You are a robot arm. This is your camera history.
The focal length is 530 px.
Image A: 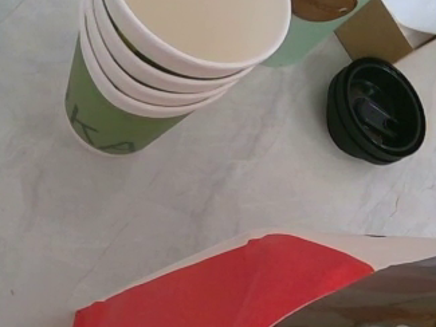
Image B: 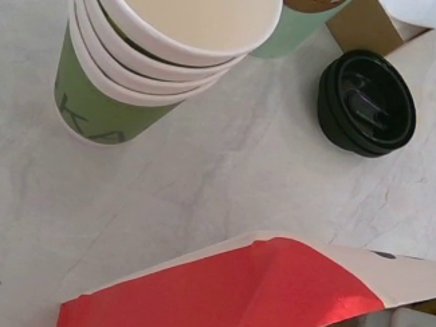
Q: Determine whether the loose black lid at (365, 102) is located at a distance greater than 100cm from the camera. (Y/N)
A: N
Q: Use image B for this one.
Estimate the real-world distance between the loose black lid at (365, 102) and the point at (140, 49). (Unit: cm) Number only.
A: 28
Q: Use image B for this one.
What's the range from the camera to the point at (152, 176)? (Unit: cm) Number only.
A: 36
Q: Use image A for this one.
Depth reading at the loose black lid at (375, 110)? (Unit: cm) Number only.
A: 45
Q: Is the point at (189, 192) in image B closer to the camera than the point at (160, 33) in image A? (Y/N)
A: N
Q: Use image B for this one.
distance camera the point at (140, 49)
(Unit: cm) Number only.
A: 22
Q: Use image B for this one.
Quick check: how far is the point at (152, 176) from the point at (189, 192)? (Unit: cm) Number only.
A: 3
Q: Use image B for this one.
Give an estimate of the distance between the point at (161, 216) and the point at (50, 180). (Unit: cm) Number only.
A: 8
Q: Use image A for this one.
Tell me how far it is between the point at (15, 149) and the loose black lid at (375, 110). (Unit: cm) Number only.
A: 29
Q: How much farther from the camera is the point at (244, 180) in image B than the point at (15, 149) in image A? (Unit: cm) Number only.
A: 7
